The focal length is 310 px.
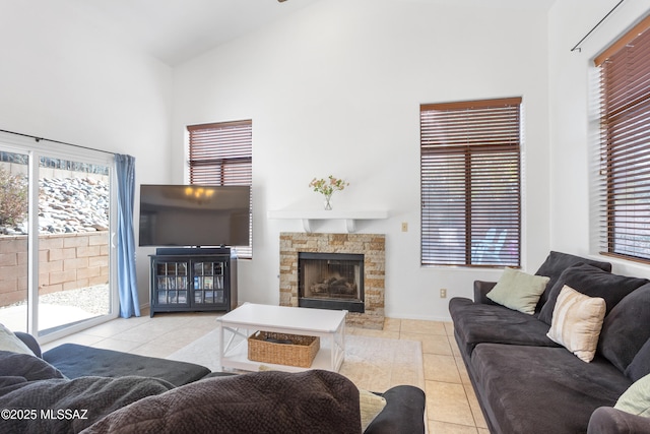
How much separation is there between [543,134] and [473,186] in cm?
89

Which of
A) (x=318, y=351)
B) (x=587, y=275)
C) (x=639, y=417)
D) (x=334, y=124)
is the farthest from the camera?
(x=334, y=124)

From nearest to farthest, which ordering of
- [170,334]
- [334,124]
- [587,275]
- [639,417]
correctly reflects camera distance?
[639,417] → [587,275] → [170,334] → [334,124]

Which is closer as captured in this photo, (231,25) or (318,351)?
(318,351)

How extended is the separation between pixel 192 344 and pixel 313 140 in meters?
2.73

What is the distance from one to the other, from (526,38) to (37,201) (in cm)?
543

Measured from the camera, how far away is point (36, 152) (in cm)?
299

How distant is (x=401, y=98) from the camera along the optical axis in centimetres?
375

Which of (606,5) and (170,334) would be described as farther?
(170,334)

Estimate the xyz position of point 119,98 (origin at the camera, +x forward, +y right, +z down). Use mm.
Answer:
(3811, -2547, -1471)

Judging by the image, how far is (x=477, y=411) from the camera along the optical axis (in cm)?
203

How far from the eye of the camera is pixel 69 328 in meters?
3.34

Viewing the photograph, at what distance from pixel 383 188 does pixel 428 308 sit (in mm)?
1545

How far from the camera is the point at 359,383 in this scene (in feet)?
7.64

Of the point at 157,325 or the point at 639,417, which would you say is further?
the point at 157,325

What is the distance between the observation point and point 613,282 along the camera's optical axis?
1914 millimetres

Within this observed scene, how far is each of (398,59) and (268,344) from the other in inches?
137

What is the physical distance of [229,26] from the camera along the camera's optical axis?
4.09 m

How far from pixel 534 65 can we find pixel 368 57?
1.87 metres

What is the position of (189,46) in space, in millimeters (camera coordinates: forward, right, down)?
(4273, -1883, -2369)

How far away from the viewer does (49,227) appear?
10.4 ft

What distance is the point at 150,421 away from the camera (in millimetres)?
510

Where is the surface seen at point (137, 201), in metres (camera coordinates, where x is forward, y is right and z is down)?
(4.14, -2.52, -0.20)
